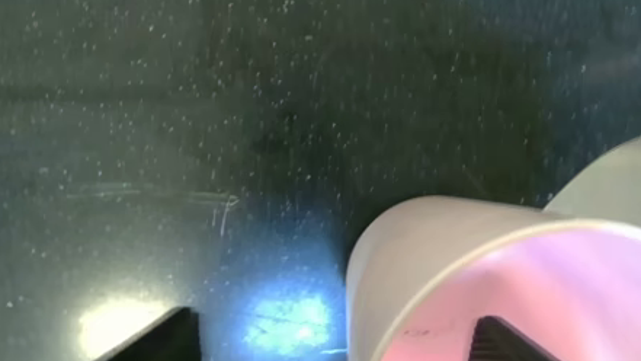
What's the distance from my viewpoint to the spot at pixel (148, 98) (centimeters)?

~14.1 cm

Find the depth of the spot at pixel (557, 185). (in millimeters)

~166 mm

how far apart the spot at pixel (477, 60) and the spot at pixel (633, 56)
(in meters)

~0.056 m

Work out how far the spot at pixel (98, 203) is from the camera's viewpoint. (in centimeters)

~14.4 cm

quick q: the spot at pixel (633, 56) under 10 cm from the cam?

no

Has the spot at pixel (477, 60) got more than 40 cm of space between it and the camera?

no

